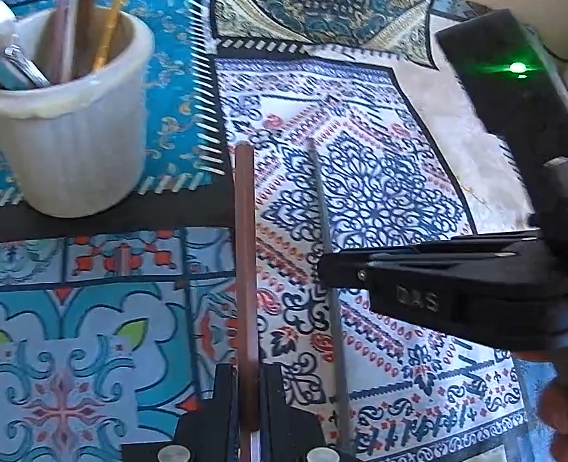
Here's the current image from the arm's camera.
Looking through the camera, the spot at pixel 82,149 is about 17.1 centimeters away.
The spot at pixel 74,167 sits 17.9 centimeters from the camera.
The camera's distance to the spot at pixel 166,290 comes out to 20.4 centimeters.
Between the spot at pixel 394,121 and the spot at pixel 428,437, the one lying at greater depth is the spot at pixel 394,121.
